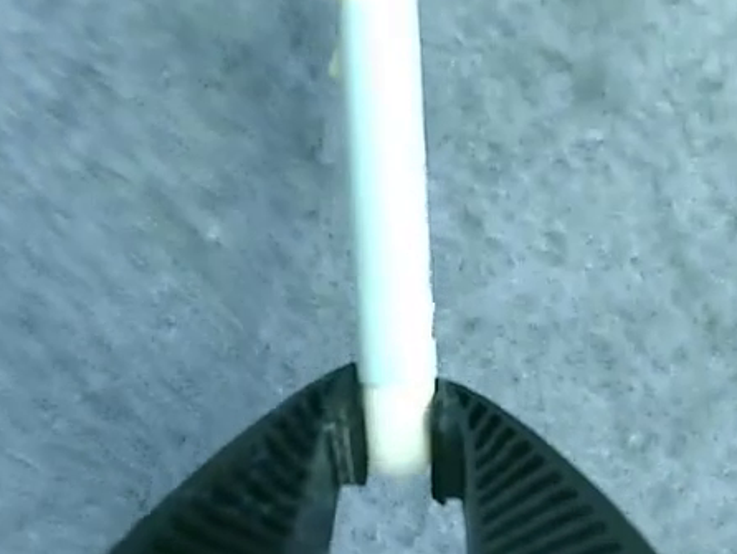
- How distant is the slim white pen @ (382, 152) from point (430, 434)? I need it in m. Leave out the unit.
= 0.046
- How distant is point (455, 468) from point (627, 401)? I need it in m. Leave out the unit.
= 0.103
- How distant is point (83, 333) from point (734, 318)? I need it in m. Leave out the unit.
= 0.171
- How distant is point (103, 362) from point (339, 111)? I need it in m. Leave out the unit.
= 0.091
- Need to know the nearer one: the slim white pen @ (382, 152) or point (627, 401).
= slim white pen @ (382, 152)
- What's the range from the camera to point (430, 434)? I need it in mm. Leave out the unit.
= 121
